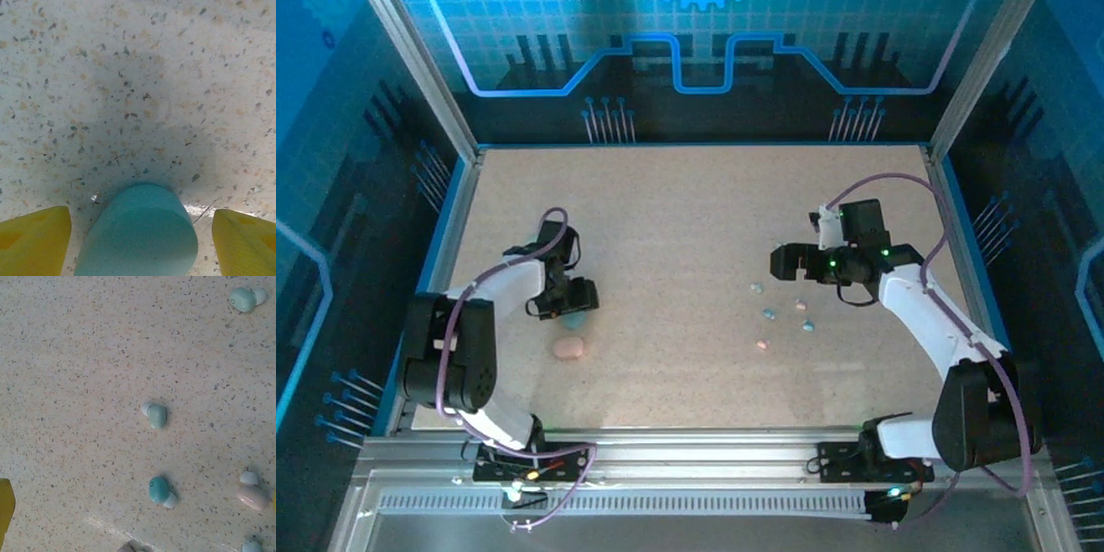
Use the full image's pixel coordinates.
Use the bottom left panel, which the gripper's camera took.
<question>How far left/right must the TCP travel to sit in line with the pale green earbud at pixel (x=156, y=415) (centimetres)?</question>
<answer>Right: 1.3cm.</answer>
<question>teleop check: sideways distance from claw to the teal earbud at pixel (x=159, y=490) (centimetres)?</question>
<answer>Right: 1.4cm.</answer>
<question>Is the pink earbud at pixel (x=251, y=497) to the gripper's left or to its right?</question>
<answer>Right.</answer>
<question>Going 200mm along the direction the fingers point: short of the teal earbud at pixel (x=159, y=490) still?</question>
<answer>No.</answer>
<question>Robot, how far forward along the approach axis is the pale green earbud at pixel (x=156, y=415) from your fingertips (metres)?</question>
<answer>Approx. 0.126m.</answer>
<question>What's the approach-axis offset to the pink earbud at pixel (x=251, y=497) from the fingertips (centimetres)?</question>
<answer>Approx. 6.7cm.</answer>
